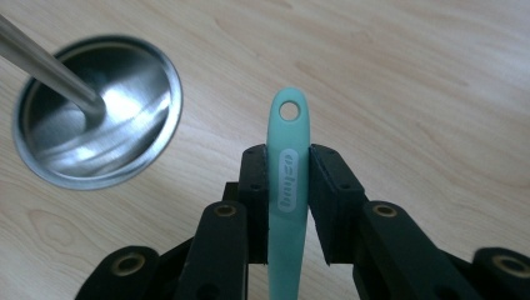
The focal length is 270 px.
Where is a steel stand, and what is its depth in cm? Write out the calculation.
Pixel: (96, 136)
Edge pixels: (19, 99), (176, 125)
Span in pixels = sqrt((176 - 19)**2 + (125 - 99)**2) = 159 px
Actual span ~ 14.2 cm
Depth = focal length * actual span / span in pixels = 270 * 14.2 / 159 = 24.1 cm
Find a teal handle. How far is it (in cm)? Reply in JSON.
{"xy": [288, 188], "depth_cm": 10.4}
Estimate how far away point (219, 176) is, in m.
0.221
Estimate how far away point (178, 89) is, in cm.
24.0
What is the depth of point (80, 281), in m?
0.201
